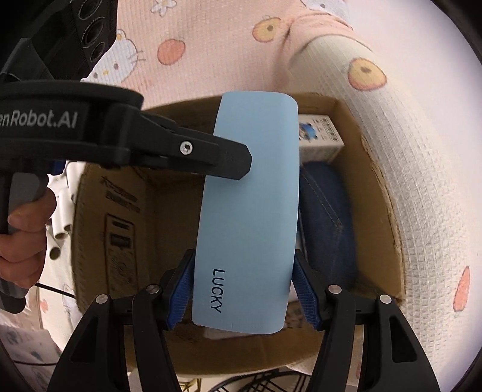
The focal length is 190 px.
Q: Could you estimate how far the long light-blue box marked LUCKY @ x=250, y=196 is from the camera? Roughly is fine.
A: 0.11 m
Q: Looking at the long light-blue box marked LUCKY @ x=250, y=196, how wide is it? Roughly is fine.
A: 0.06 m
